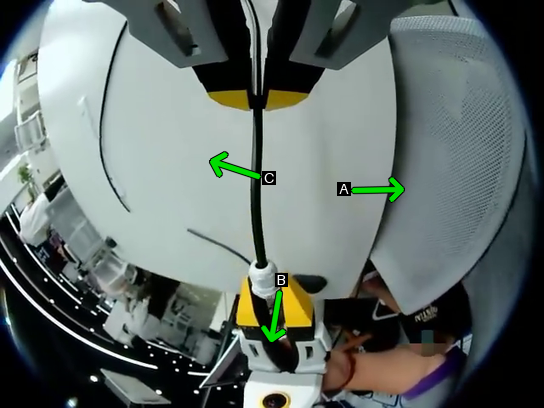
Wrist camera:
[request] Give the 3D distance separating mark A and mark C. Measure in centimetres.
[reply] 30.3 centimetres.
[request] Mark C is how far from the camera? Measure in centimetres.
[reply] 26.5 centimetres.
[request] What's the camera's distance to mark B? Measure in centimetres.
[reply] 13.9 centimetres.
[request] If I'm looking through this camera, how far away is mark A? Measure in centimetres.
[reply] 22.6 centimetres.
